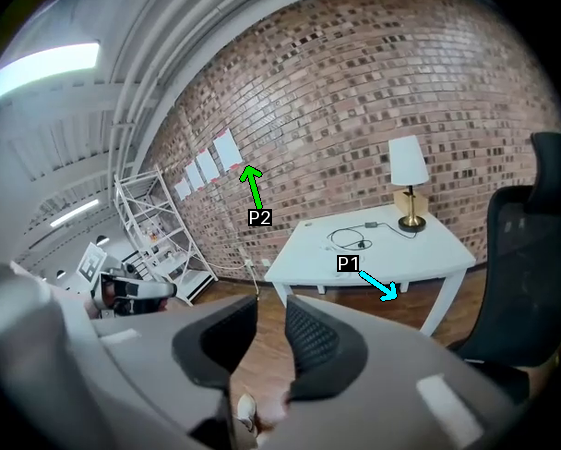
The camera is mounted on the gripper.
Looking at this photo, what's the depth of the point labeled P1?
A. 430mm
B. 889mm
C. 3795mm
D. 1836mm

B

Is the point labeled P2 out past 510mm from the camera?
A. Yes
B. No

A

